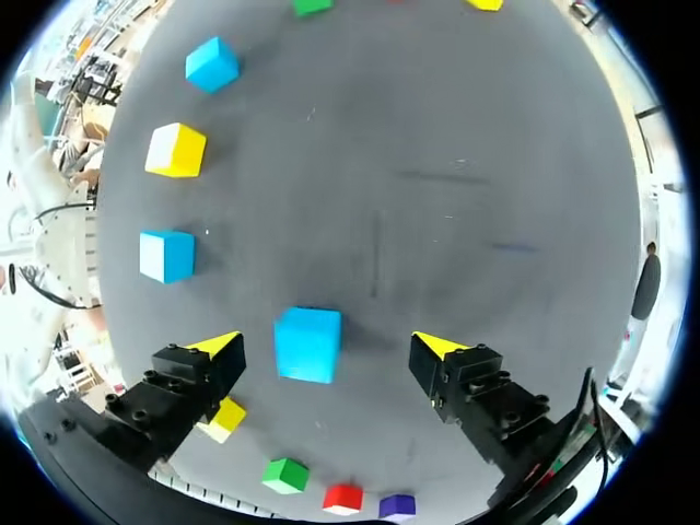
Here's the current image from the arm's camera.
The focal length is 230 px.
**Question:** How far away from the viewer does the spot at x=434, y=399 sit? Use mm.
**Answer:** 71

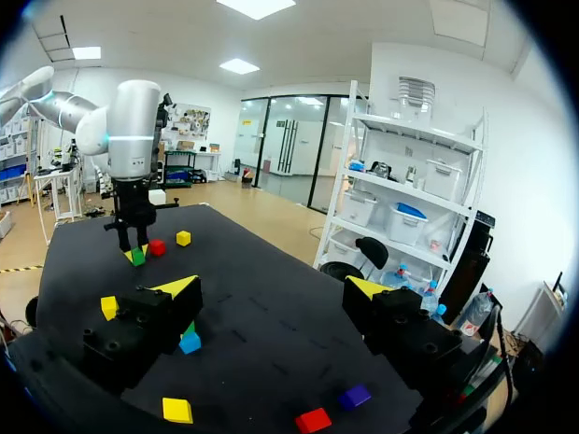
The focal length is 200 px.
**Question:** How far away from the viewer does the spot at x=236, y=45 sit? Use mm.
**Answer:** 2215

